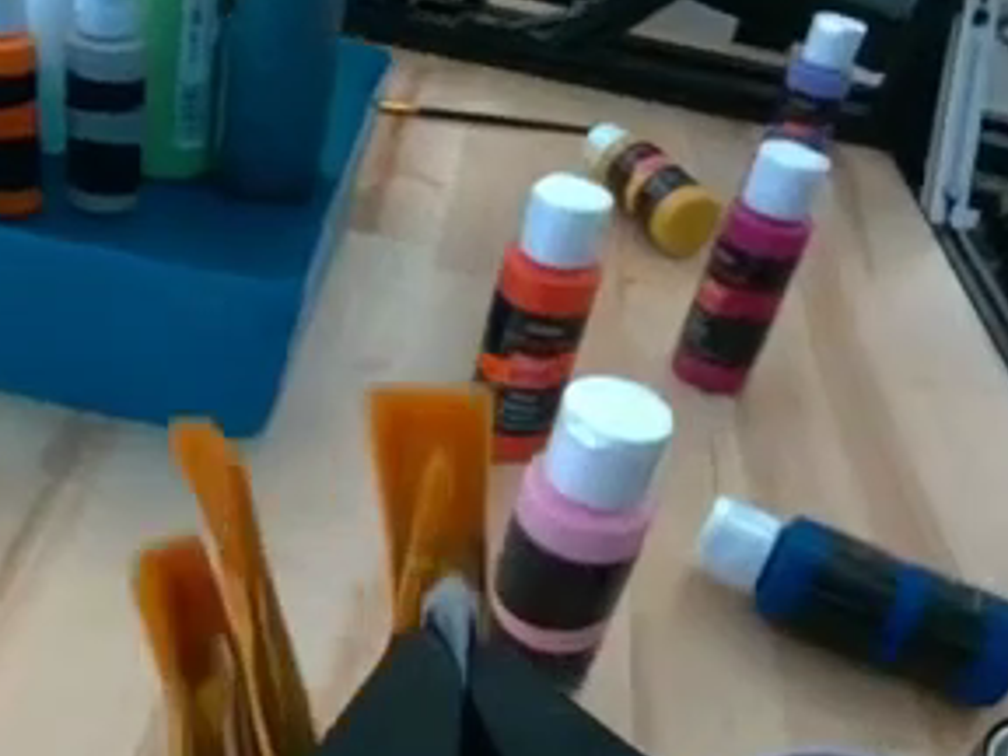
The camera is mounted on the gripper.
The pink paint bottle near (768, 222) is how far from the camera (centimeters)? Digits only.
42.8

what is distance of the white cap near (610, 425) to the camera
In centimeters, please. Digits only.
26.2

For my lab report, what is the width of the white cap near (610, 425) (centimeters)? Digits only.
2.4

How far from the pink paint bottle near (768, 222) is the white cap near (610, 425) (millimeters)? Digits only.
211

